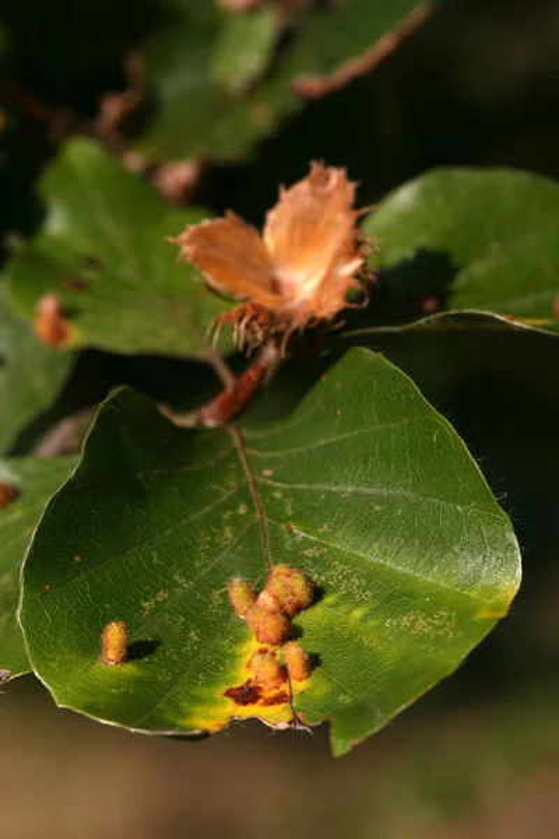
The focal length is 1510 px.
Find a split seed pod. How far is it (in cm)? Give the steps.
Pixel: (284, 259)
Opposite edges: (220, 319), (358, 213)
Apparent span = √((358 − 220)² + (319 − 213)²) = 174 px
Physical span ≈ 2.1 cm
Distance = focal length × physical span ÷ apparent span = 1510 × 2.1 ÷ 174 = 18.2 cm
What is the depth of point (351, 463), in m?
0.169
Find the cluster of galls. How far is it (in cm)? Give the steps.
Pixel: (276, 622)
Opposite edges: (274, 565), (280, 684)
Apparent span = √((280 − 274)² + (684 − 565)²) = 119 px
Physical span ≈ 1.2 cm
Distance = focal length × physical span ÷ apparent span = 1510 × 1.2 ÷ 119 = 15.2 cm
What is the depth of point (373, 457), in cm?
16.5
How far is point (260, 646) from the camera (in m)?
0.157
